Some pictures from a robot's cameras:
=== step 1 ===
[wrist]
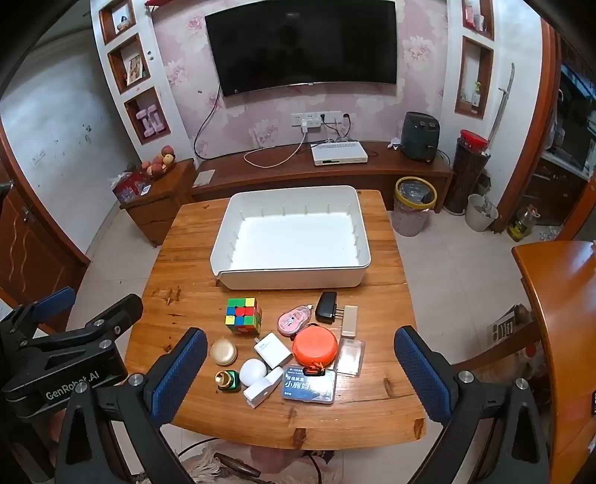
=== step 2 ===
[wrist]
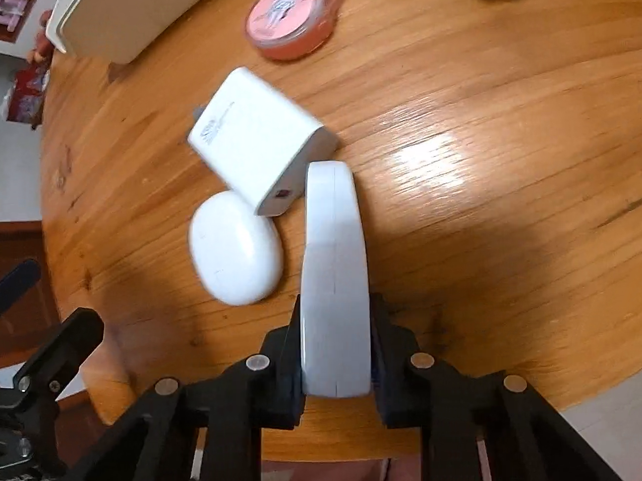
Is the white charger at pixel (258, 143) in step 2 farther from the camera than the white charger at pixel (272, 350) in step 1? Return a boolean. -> False
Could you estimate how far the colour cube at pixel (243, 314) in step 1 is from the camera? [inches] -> 15.5 inches.
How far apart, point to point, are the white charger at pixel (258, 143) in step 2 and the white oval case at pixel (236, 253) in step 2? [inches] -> 1.9 inches.
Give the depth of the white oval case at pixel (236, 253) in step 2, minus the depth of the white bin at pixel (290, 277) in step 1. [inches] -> -11.8 inches.
